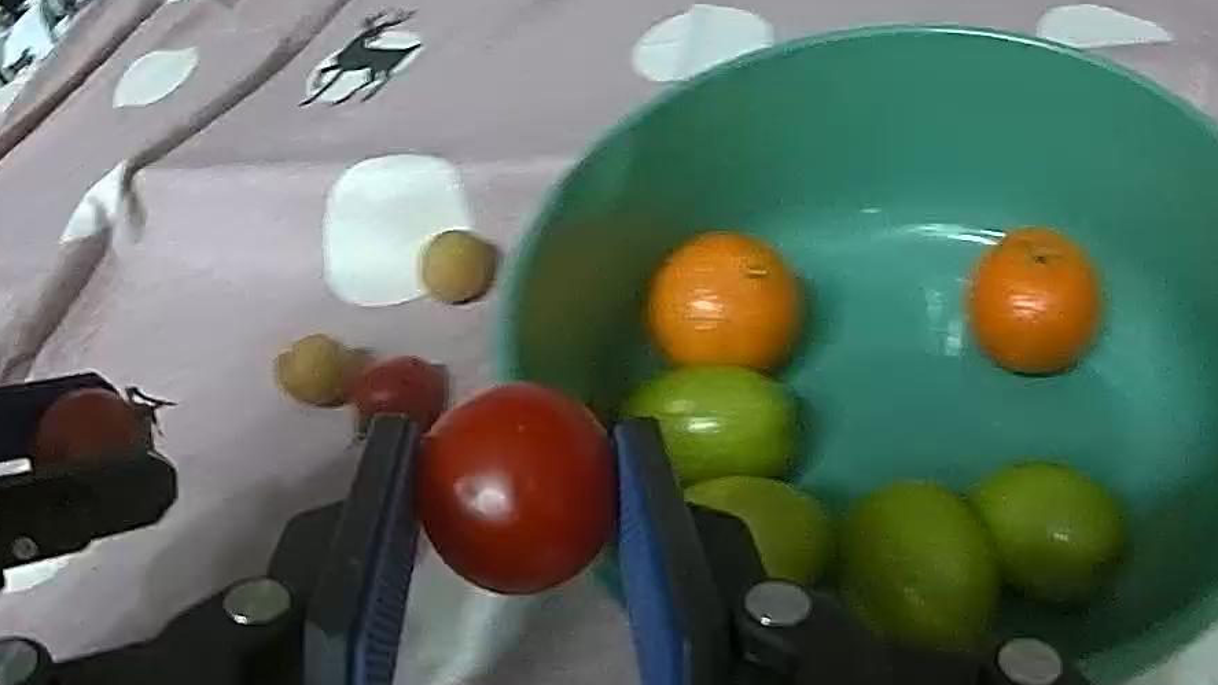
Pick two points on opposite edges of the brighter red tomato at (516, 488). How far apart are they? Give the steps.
Physical size ~ 2.9 cm
Endpoints: (516, 383), (516, 595)
Size in pixels = 595 - 383 = 212 px
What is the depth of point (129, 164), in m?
0.41
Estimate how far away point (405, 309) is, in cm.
32.7
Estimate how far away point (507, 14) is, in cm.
48.1
